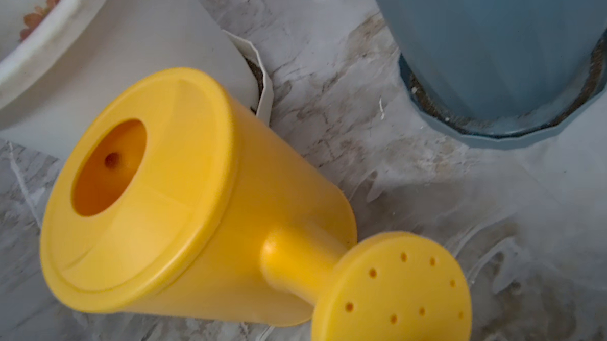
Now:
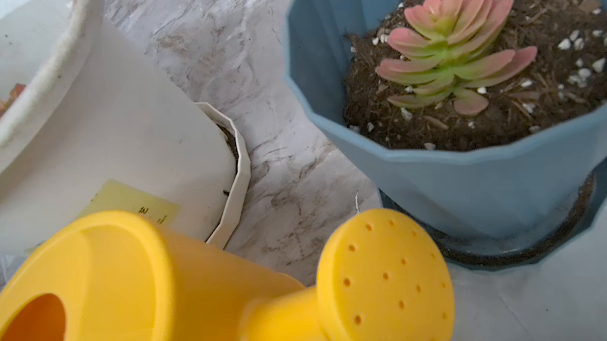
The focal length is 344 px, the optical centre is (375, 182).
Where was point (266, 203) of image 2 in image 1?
[292, 117]
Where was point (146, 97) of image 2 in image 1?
[181, 0]
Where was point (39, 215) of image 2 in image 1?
[96, 102]
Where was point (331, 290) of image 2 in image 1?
moved
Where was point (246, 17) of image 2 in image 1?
out of view
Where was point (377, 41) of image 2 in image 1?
out of view
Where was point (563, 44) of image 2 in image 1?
out of view
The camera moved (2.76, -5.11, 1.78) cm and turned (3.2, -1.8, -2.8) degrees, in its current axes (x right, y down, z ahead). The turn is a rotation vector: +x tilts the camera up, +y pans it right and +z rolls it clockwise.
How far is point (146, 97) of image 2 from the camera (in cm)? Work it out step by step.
In image 1: (181, 0)
Lens distortion: small, but non-square pixels can throw off triangulation
Depth ≈ 20.3 cm
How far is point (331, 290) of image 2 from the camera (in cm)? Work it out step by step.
In image 1: it moved, so can't triangulate
Depth ≈ 8.3 cm
